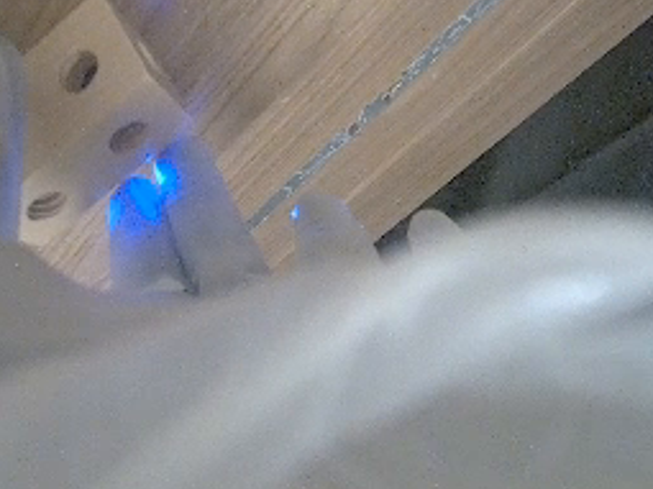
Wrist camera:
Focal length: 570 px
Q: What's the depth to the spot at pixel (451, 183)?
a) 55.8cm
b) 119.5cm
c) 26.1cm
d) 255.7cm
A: a
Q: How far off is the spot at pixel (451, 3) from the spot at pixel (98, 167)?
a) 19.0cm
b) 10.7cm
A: a
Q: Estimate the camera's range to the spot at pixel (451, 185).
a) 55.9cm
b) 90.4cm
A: a
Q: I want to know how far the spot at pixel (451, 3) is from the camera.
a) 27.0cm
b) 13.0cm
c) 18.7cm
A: a
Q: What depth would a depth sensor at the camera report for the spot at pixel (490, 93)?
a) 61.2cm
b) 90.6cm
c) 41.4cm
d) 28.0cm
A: c
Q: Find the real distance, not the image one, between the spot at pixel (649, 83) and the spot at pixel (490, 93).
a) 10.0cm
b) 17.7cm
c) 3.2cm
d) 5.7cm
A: b
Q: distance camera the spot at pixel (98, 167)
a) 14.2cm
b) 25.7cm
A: a
